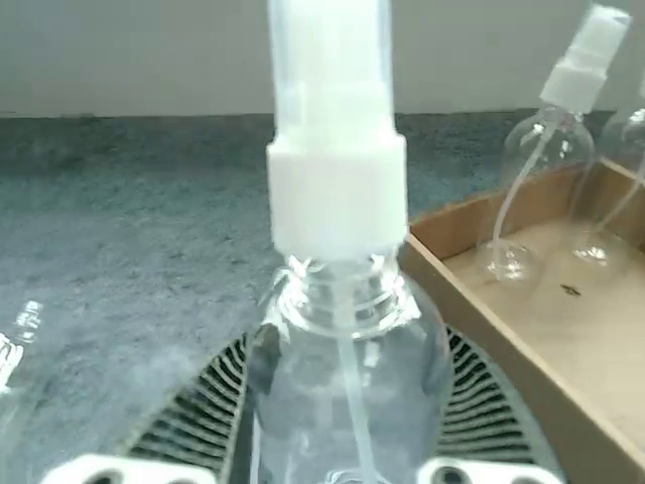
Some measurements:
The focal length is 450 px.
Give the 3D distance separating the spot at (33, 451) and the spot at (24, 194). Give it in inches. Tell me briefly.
The spot at (24, 194) lies at a distance from the spot at (33, 451) of about 9.1 inches.

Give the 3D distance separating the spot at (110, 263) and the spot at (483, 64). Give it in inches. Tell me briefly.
The spot at (483, 64) lies at a distance from the spot at (110, 263) of about 13.8 inches.

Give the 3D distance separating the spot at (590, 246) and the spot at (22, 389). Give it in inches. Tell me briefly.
The spot at (22, 389) lies at a distance from the spot at (590, 246) of about 12.9 inches.

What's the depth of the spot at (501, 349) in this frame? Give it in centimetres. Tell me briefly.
The spot at (501, 349) lies at roughly 19.6 centimetres from the camera.

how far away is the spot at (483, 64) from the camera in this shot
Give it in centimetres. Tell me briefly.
The spot at (483, 64) sits 41.2 centimetres from the camera.

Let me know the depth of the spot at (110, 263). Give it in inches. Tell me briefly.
From the viewpoint of this photo, the spot at (110, 263) is 11.6 inches away.

